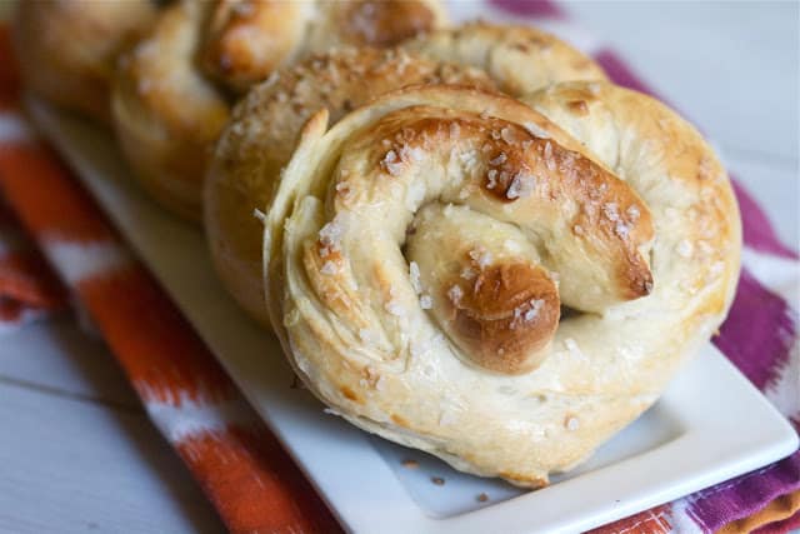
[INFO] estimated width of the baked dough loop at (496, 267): 100mm
